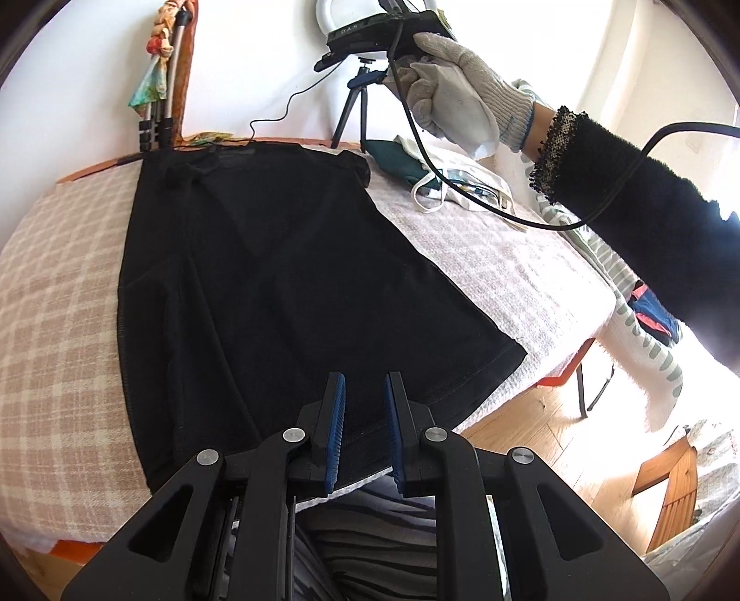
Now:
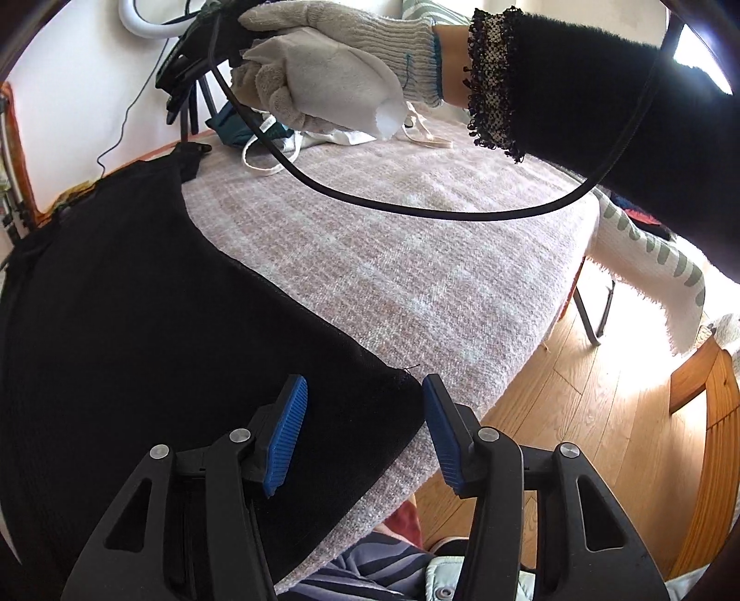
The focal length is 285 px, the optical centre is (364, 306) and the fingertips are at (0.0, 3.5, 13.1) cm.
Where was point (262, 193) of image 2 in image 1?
[426, 224]
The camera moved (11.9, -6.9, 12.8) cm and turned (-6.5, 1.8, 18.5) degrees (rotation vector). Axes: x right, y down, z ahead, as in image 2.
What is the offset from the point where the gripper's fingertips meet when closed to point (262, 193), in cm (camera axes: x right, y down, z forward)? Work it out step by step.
Match in image 1: (426, 224)
Lens distortion: too large to triangulate
Estimated depth ≈ 23.1 cm
Right of the camera ≈ -9.2 cm
Down from the camera ≈ -10.3 cm
Offset = (right, down, depth) − fingertips = (-9.2, -10.3, 23.1) − (0.0, 3.5, 13.1) = (-9.2, -13.8, 10.0) cm
Would closing now pinch that exact spot? no
